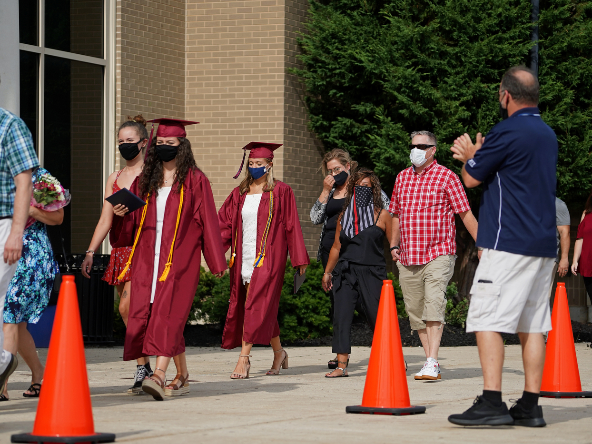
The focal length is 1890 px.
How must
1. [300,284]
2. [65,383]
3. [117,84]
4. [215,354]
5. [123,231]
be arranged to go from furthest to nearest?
[117,84] → [215,354] → [300,284] → [123,231] → [65,383]

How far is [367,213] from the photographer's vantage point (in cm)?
1873

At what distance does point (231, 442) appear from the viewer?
10220 mm

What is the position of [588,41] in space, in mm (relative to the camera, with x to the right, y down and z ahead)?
(4430, -2728, 28628)

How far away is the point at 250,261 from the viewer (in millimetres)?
18079

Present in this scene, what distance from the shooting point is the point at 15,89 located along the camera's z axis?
70.8ft

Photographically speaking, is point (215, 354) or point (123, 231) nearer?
point (123, 231)

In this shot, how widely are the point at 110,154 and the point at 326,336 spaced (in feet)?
14.8

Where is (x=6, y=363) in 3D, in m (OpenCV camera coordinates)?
(-1.87, 0.92, 12.29)

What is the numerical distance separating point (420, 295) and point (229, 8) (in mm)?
13416

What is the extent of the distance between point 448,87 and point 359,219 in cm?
959

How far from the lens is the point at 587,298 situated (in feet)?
117

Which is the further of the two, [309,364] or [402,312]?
[402,312]

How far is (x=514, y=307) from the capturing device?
37.4ft

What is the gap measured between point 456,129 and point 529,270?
16.6 meters

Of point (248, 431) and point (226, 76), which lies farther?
point (226, 76)

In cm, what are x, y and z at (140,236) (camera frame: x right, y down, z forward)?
(-119, 11, 1450)

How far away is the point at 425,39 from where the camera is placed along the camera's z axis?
28245 mm

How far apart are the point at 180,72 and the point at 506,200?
19.5 m

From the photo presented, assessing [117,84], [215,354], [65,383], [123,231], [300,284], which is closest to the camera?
[65,383]

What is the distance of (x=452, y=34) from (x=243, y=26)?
3.79 metres

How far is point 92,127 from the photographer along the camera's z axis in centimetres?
2798

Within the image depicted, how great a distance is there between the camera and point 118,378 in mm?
17270
